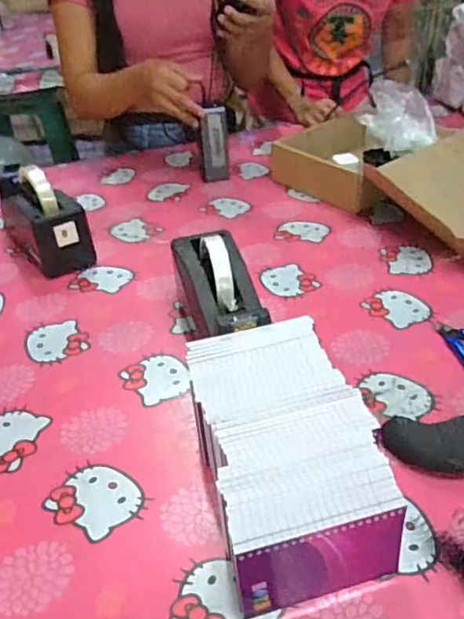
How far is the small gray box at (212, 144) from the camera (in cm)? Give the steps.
Edges: (212, 107), (217, 181)
Real span ≈ 13.4 cm
Span in the image = √((217 − 212)² + (181 − 107)²) = 74 px
Focal length ≈ 550 px
Depth = focal length × real span ÷ span in the image = 550 × 13.4 ÷ 74 = 99.6 cm
